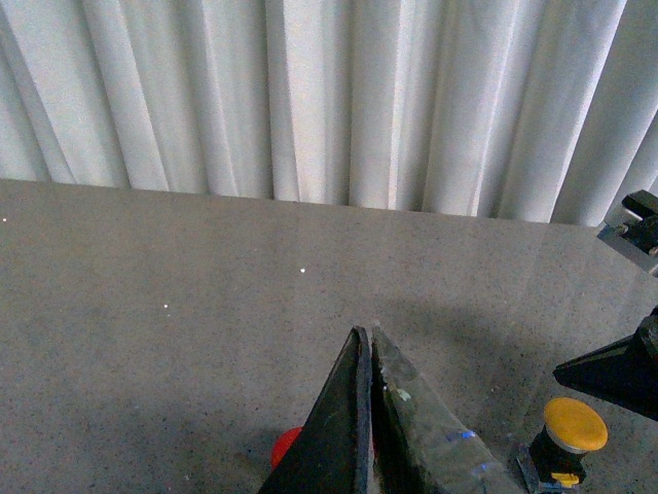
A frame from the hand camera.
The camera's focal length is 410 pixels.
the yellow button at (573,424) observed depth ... 10.6 inches
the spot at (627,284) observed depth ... 20.9 inches
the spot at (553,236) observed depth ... 25.3 inches
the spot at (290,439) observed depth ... 10.1 inches
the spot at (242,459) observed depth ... 12.8 inches
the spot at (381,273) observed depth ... 21.7 inches
